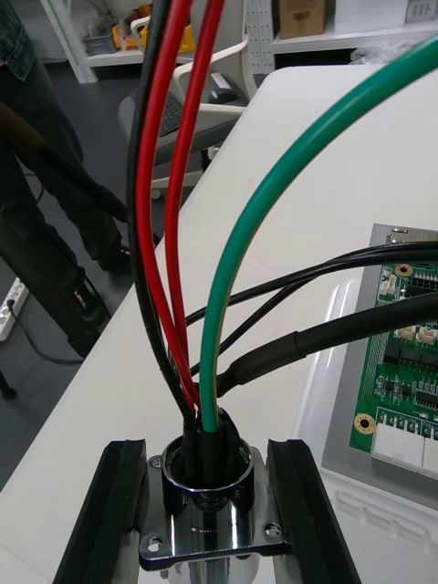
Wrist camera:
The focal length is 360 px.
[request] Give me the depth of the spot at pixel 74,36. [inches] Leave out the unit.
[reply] 97.6
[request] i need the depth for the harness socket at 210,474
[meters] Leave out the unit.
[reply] 0.091
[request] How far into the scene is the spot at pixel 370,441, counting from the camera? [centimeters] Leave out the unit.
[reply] 16.0
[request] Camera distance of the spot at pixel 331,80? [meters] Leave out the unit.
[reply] 0.673
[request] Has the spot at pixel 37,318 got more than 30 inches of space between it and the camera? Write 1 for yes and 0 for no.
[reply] 1
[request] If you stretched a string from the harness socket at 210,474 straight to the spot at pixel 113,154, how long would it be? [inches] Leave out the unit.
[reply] 85.4
